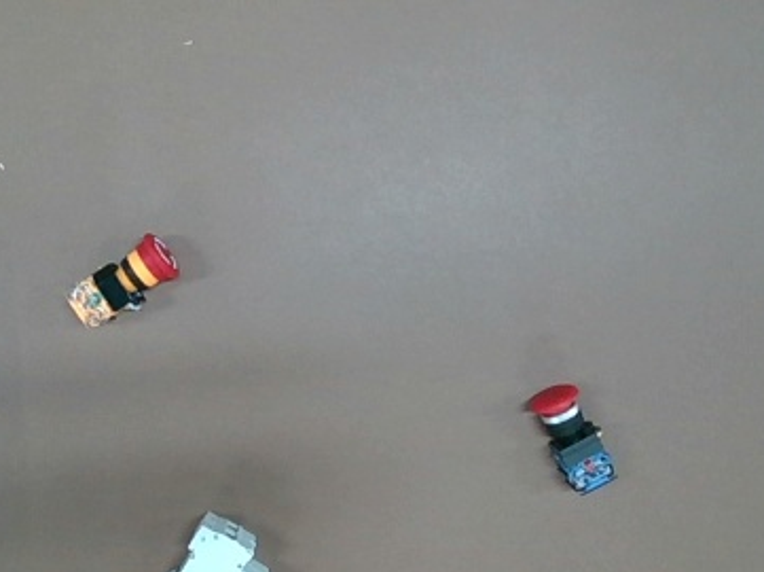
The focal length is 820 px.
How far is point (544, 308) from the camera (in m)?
0.633
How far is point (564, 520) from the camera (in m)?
0.644
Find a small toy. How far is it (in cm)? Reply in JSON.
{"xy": [580, 452], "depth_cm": 61.4}
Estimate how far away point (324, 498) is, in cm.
63.5
